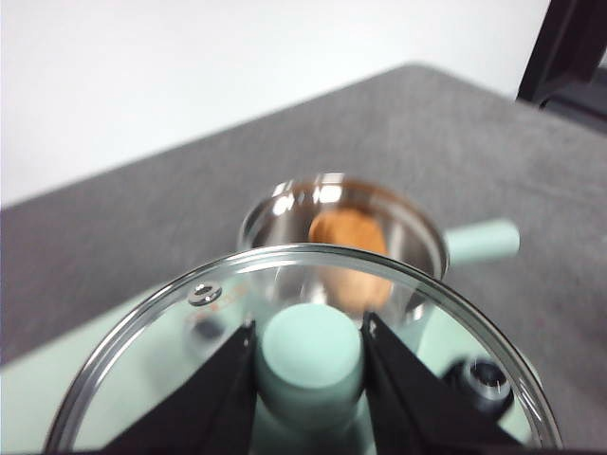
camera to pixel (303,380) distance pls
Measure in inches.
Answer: Its depth is about 4.1 in.
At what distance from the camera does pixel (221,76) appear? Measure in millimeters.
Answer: The depth is 663 mm.
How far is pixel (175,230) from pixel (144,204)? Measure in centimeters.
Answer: They're about 7.1 cm apart.
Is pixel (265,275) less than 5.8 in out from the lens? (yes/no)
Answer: no
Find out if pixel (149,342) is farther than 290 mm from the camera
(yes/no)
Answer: no
